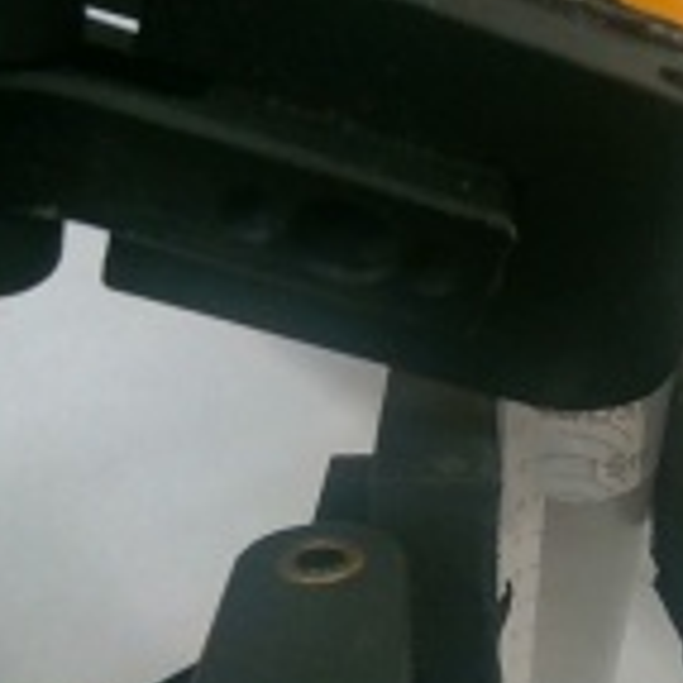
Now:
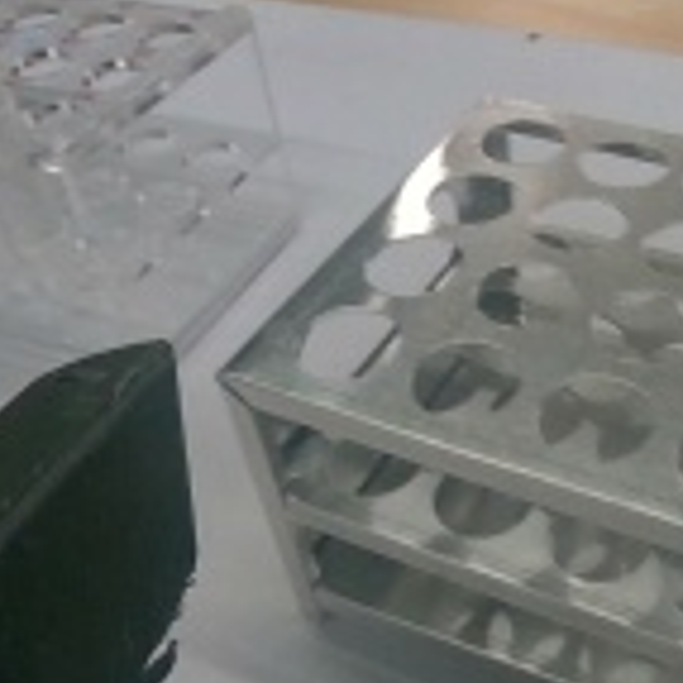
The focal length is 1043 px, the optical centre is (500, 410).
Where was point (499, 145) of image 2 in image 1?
out of view
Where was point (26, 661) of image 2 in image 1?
on the gripper
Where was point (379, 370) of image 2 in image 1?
out of view
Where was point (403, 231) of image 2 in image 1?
out of view
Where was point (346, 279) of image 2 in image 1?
out of view
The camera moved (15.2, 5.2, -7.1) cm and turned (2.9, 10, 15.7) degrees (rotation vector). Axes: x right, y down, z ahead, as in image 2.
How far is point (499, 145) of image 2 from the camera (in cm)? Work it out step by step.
Match in image 1: out of view, so can't triangulate
Estimated depth: about 23.3 cm
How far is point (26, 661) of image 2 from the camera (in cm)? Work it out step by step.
Match in image 1: it moves with the camera, so can't triangulate
Estimated depth: about 7.0 cm
